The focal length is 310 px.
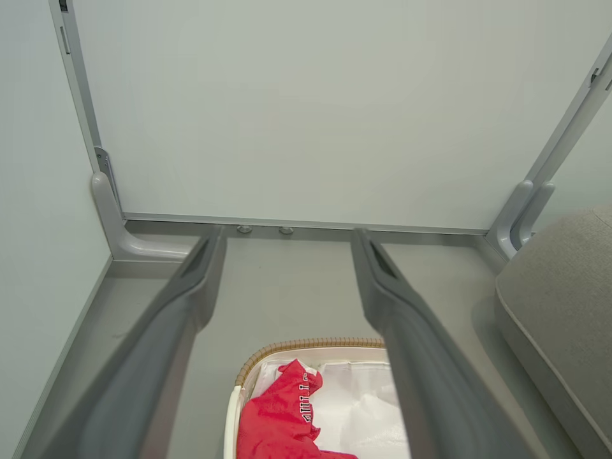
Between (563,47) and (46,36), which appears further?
(563,47)

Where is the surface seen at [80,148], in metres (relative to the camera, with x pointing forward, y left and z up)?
(0.428, 0.337, 0.121)

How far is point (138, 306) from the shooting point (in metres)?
0.586

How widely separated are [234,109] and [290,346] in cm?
42.1

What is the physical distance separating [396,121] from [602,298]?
1.411 ft

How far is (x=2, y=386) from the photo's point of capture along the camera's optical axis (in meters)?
0.298

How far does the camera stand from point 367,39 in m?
0.525

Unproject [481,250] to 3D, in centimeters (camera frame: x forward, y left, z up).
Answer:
(92.1, -50.0, -6.0)

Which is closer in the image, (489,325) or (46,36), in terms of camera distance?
(46,36)

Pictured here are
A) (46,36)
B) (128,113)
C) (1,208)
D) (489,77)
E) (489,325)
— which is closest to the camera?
(1,208)

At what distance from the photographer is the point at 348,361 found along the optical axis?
46.0 centimetres

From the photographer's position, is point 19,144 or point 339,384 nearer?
point 19,144

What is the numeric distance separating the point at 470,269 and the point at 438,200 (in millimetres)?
223

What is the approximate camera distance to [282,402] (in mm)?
389

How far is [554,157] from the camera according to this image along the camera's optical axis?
75.1cm

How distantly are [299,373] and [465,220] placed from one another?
0.632 meters

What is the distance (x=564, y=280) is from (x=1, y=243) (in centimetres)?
75.0

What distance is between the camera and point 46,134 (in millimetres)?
347

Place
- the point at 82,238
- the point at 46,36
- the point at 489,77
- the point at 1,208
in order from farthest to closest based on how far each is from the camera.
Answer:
the point at 489,77 > the point at 82,238 > the point at 46,36 > the point at 1,208

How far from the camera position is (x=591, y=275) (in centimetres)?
46.7

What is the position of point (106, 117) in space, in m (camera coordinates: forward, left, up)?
(0.529, 0.366, 0.207)

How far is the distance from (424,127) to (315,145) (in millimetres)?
226

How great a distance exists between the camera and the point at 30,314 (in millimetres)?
341
